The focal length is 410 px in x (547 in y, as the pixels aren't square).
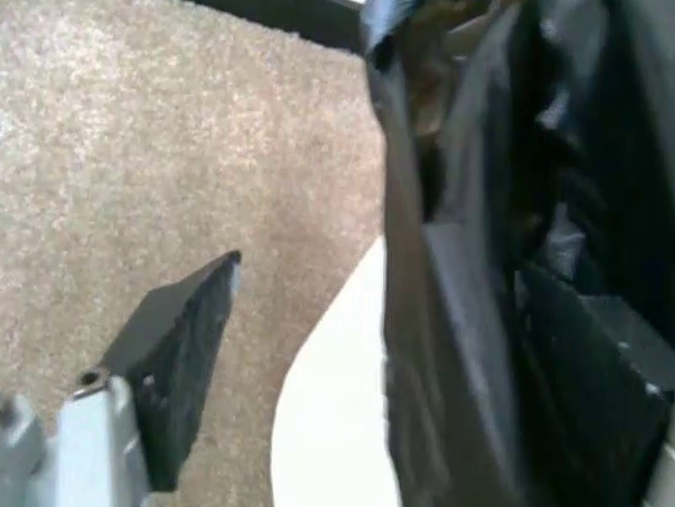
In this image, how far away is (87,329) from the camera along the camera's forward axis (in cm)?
30.0

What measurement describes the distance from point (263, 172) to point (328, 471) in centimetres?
22.3

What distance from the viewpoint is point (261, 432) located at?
330mm

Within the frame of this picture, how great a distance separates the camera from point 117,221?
333 millimetres

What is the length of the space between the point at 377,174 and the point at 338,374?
19.2 cm

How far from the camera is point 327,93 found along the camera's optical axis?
0.482m

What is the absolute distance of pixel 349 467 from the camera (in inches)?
13.83

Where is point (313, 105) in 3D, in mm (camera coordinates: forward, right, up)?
(467, -26, 125)

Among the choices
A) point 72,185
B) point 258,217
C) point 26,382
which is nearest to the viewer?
point 26,382

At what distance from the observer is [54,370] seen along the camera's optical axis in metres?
0.283

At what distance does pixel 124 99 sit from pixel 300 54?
199 millimetres

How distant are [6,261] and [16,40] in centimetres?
14.9

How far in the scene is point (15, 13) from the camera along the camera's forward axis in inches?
13.69

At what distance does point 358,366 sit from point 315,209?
0.427 feet

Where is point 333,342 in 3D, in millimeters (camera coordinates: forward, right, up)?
(383, -3, -64)

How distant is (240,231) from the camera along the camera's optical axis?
38.0 cm

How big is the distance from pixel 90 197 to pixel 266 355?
6.79 inches

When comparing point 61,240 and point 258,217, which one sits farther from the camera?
point 258,217

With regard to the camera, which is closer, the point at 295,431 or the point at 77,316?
the point at 77,316

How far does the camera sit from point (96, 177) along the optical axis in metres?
0.336

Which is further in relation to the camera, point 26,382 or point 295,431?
point 295,431

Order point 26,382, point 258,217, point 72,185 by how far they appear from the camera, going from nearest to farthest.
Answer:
point 26,382
point 72,185
point 258,217

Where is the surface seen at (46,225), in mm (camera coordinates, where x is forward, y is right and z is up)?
(309, -221, 16)
